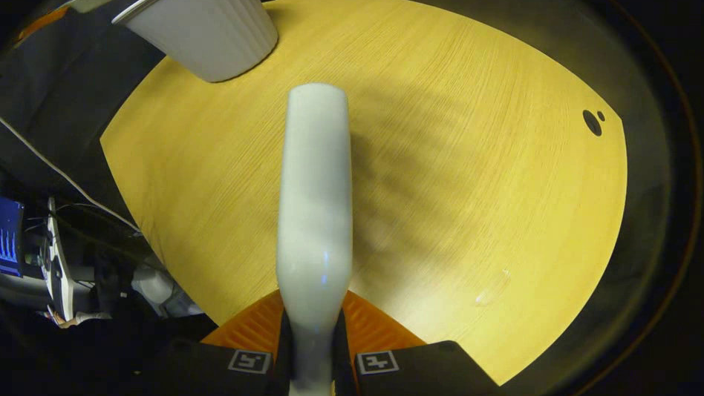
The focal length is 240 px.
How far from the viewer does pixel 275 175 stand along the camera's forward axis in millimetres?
206

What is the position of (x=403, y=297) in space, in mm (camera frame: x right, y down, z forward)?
(47, 94, 182)

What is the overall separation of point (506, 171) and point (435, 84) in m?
0.115

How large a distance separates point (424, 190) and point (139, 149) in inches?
14.42

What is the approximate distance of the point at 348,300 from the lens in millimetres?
120

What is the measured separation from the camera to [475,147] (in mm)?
189

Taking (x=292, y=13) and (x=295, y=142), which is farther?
(x=292, y=13)

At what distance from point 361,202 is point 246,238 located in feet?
0.368

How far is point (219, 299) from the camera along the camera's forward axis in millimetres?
196

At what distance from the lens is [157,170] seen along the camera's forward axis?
22.1cm

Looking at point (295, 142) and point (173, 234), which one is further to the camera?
point (173, 234)

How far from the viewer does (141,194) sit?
220 mm

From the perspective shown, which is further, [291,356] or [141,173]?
[141,173]

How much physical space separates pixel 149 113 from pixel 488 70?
458mm

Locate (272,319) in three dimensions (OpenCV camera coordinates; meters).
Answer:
(-0.035, 0.067, 0.095)

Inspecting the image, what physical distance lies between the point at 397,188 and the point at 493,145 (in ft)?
0.348

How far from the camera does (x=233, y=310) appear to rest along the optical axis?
0.630 ft

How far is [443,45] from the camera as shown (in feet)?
0.658

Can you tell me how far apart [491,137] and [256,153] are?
8.89 inches

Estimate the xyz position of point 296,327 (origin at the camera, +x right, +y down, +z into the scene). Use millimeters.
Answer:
(-22, 66, 89)

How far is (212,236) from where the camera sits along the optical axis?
204 millimetres
